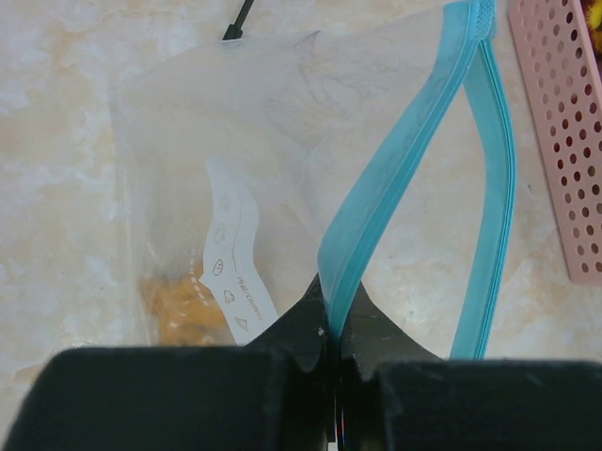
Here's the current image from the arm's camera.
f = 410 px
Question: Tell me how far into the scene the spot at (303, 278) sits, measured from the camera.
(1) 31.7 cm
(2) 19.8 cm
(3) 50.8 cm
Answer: (1)

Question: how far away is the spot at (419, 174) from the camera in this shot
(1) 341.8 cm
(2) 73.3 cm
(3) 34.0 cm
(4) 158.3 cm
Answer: (3)

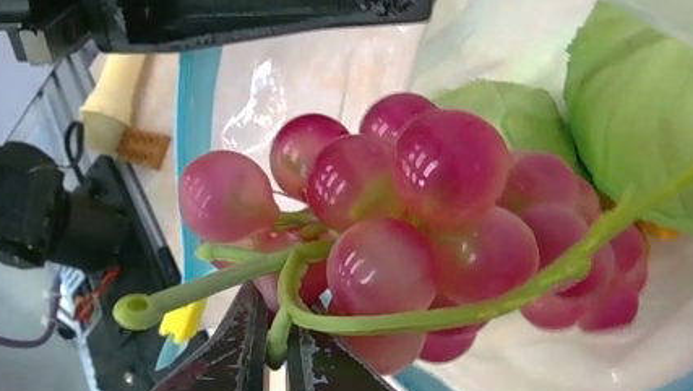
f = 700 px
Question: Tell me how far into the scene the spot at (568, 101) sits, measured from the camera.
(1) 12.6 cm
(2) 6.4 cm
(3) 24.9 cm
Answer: (3)

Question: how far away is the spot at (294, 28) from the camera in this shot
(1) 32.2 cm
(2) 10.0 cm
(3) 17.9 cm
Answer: (3)

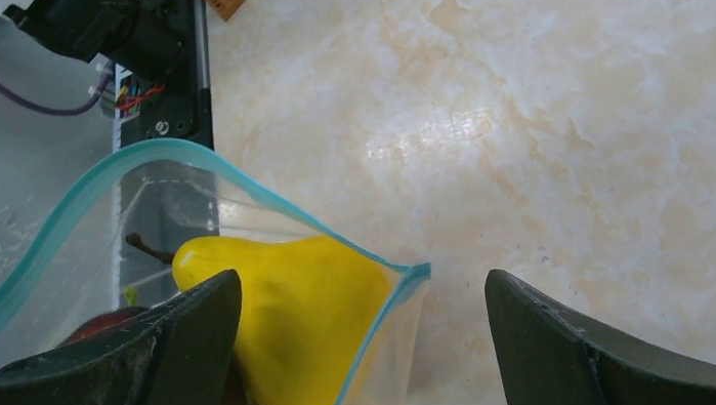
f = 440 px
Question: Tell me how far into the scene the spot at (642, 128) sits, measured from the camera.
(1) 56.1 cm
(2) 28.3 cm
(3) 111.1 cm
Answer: (2)

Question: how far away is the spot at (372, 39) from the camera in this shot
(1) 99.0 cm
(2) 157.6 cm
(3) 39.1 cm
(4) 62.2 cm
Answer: (3)

